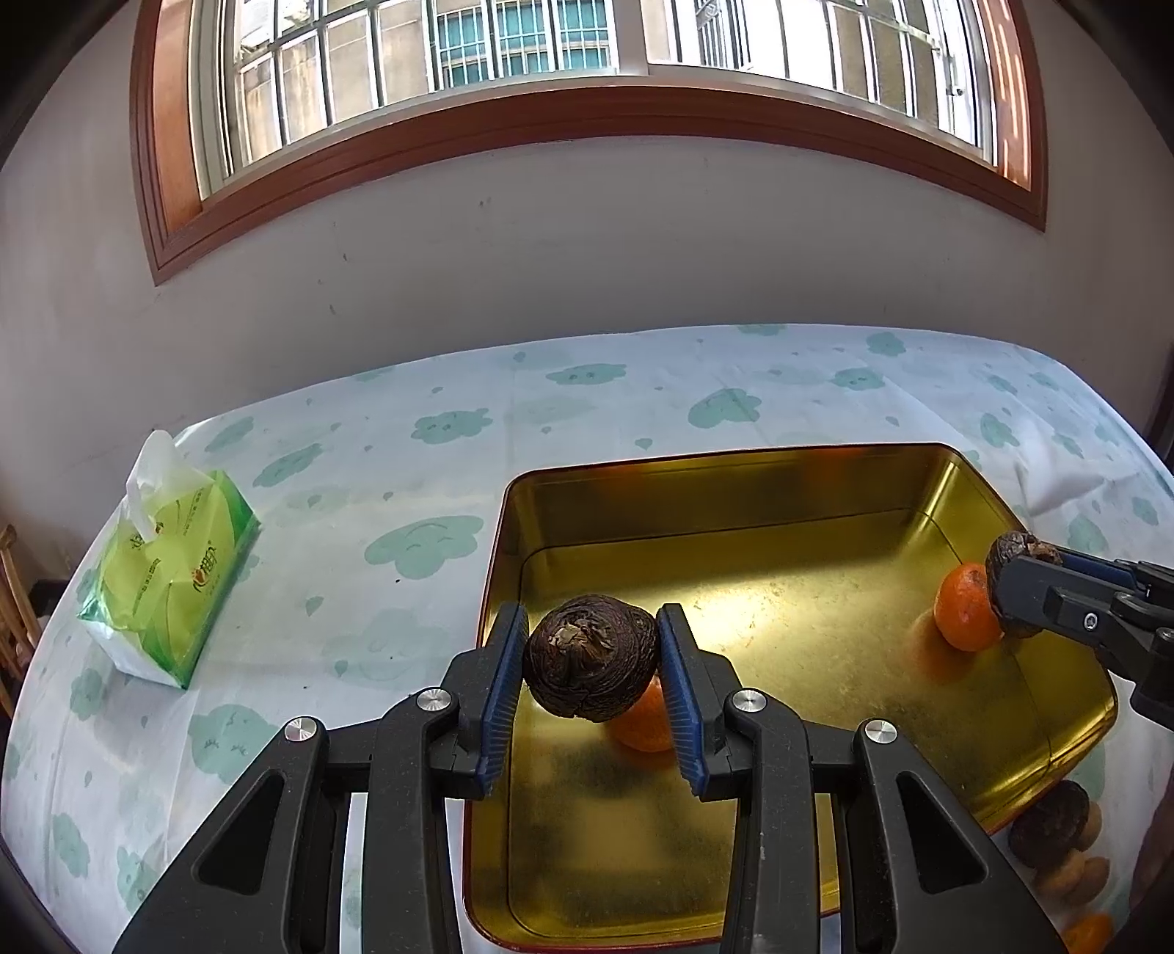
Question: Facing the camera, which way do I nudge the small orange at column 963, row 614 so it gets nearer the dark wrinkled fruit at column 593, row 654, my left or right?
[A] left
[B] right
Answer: B

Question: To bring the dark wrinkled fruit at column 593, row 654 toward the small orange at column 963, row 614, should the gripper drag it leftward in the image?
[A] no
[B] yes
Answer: A

